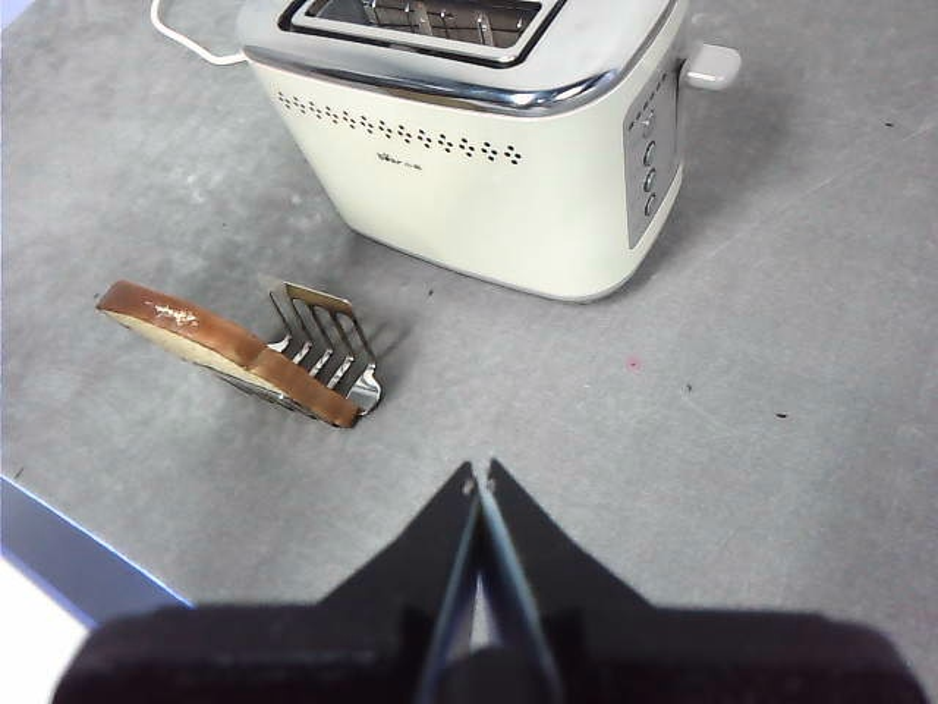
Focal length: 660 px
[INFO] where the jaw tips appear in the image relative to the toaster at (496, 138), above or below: Below
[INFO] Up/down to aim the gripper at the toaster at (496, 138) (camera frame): Up
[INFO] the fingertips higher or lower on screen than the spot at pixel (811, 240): Lower
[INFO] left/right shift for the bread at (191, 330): Left: 6 inches
